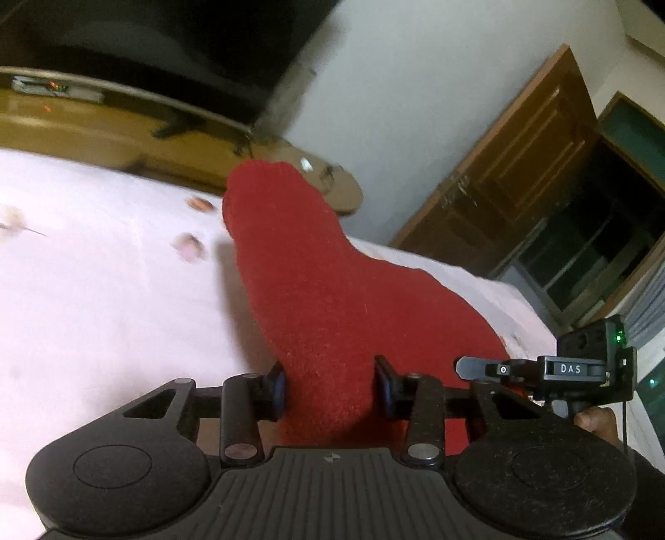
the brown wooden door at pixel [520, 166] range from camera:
1302 mm
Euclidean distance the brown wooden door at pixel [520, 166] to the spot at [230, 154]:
1373 mm
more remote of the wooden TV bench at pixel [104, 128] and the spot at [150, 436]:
the wooden TV bench at pixel [104, 128]
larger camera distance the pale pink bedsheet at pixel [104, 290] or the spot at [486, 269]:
the spot at [486, 269]
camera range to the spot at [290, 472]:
54 mm
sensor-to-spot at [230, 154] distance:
677 mm
